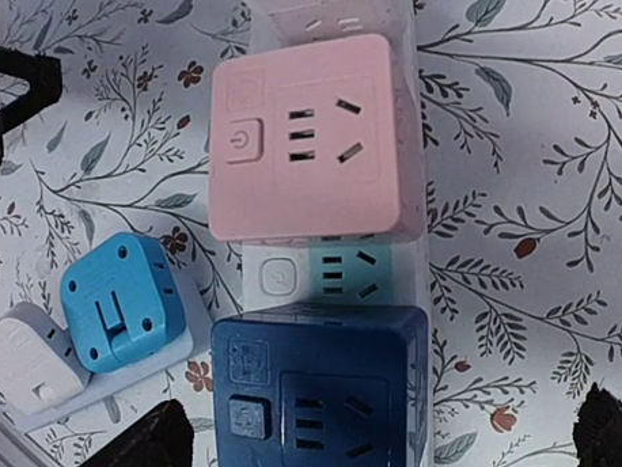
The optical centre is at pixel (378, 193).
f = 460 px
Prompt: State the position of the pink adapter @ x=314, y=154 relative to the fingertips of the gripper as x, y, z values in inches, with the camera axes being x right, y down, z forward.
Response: [-0.8, -2.5, 1.4]

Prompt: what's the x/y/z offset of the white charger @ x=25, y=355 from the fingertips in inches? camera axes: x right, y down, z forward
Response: [-7.0, 1.1, 3.2]

